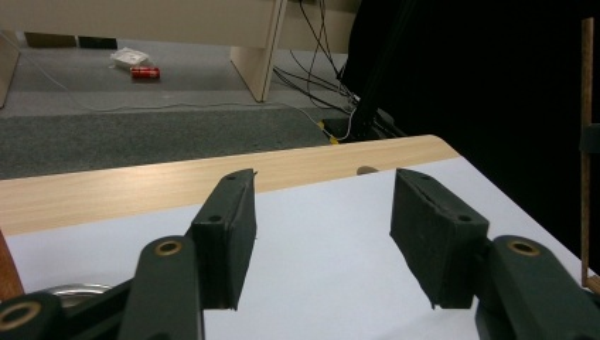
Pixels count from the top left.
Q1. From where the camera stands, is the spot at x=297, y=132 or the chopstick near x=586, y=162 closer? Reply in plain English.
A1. I'd say the chopstick near x=586, y=162.

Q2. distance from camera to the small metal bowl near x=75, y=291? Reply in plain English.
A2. Approximately 0.2 m.

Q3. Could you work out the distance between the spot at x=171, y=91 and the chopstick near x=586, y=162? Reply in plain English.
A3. Roughly 1.8 m.

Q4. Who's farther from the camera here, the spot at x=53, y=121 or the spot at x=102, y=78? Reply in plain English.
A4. I think the spot at x=102, y=78.

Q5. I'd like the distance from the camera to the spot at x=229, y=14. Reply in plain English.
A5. It's roughly 1.5 m from the lens.

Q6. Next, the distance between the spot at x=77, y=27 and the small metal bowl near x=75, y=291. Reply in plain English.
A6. 1.4 m

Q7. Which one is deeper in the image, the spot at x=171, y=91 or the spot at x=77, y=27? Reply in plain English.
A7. The spot at x=171, y=91, by depth.

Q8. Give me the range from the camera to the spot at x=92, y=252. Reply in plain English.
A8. Roughly 0.3 m from the viewpoint.

